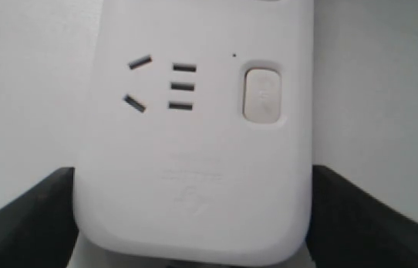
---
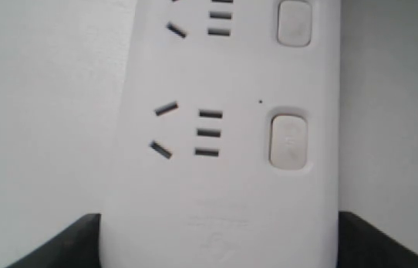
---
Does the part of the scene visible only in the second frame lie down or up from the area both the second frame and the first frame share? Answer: up
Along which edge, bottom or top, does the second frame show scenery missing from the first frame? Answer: top
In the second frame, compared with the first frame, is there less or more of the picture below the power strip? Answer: less
